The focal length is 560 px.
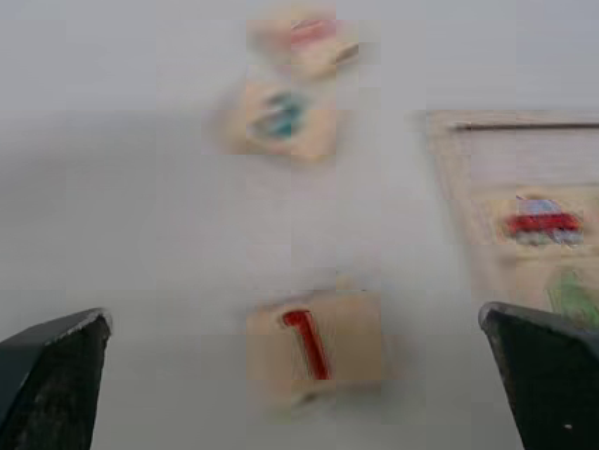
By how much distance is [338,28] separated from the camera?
215 mm

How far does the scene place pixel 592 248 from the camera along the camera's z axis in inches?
7.07

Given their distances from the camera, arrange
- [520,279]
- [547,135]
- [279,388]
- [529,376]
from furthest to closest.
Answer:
[547,135] > [520,279] > [279,388] > [529,376]

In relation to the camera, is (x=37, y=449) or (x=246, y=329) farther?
(x=246, y=329)

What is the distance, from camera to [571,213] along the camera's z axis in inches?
7.33

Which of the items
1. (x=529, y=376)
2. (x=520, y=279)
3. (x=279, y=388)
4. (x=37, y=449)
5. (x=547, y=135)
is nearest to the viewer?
(x=37, y=449)

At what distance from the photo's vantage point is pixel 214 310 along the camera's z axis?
147 mm

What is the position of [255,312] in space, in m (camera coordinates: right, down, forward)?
(-0.012, 0.024, 0.150)

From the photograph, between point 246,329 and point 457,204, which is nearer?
point 246,329

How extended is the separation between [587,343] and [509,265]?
9.9 cm

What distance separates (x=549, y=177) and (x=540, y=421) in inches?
4.94

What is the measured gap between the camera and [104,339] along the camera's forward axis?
99mm

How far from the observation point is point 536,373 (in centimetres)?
8.8

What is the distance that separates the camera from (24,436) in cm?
6.1

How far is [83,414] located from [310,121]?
130 millimetres

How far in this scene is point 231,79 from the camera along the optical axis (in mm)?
194

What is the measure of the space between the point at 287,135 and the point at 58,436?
5.16 inches

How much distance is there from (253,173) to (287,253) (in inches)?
1.17

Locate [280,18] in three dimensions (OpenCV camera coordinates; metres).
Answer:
(-0.008, -0.077, 0.213)

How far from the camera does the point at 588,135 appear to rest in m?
0.208

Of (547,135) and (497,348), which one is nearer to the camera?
(497,348)

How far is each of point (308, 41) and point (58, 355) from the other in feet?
0.537

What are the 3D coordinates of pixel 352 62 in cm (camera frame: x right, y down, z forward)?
(1.9, -5.9, 20.8)
